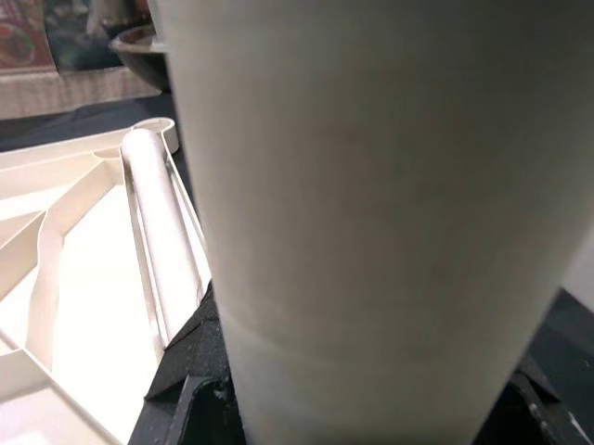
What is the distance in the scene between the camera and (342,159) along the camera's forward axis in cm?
4.1

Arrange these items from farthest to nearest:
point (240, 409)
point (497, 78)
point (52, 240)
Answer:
point (52, 240), point (240, 409), point (497, 78)

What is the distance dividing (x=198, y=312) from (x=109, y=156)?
0.373 metres

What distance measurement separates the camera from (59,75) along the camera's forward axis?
832mm

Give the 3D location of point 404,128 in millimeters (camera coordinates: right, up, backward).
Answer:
(11, 10, -39)

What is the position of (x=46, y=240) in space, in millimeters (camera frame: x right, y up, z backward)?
(-197, -16, -298)

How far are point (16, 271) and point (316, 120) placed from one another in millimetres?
326

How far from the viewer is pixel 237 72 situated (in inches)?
1.57

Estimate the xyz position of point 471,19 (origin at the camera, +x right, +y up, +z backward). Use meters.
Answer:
(0.017, 0.020, -0.036)

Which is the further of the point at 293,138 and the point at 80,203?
the point at 80,203

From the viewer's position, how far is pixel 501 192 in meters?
0.041

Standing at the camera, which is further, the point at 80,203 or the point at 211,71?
the point at 80,203

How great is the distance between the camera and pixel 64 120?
581mm

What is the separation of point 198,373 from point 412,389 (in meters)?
0.034

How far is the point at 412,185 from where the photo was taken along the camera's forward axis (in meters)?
0.041

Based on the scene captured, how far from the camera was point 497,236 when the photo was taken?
0.043 metres

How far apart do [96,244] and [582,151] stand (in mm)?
331

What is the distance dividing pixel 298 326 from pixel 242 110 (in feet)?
0.094

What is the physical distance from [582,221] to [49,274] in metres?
0.313

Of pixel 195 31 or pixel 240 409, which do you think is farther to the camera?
pixel 240 409

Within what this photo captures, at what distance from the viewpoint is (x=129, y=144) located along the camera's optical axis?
15.35 inches

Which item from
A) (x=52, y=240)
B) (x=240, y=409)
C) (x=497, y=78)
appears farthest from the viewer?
(x=52, y=240)

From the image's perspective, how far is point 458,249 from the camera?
44 millimetres
